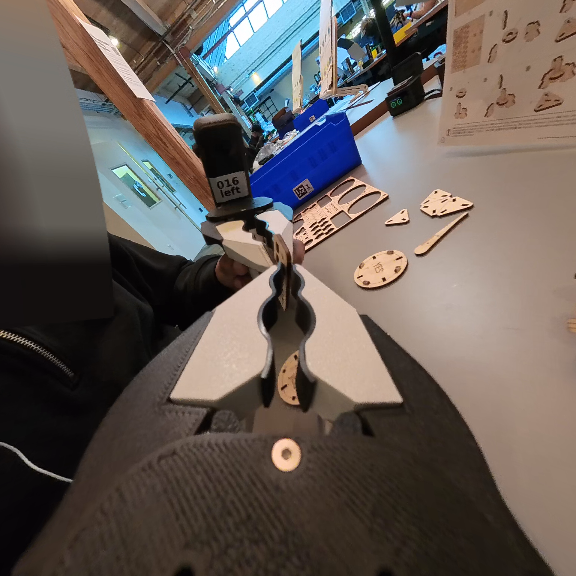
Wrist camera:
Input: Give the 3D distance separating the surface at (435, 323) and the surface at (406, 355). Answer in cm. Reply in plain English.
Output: distance from the surface at (435, 323) to the surface at (406, 355) is roughly 11.5 centimeters
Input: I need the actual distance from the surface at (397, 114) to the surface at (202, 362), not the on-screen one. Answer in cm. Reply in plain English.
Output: The actual distance between the surface at (397, 114) and the surface at (202, 362) is close to 77.8 centimeters.
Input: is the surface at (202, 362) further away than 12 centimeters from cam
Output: No.
